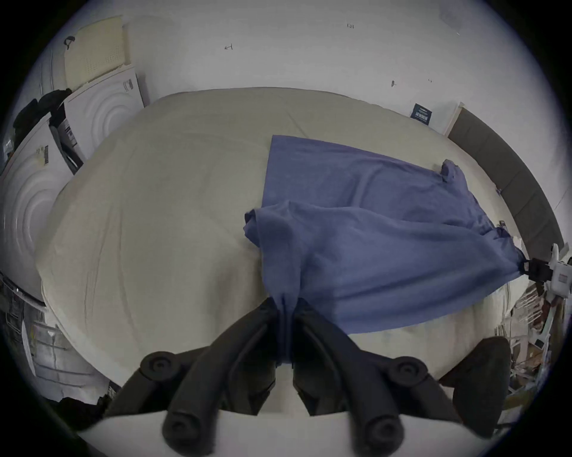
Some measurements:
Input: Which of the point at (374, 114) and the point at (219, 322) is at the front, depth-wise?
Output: The point at (219, 322).
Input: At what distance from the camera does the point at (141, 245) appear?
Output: Approximately 16.8 cm.
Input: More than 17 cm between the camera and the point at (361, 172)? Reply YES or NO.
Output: YES.
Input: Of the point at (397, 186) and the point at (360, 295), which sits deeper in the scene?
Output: The point at (397, 186).
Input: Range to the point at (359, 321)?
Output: Approximately 14.6 cm.
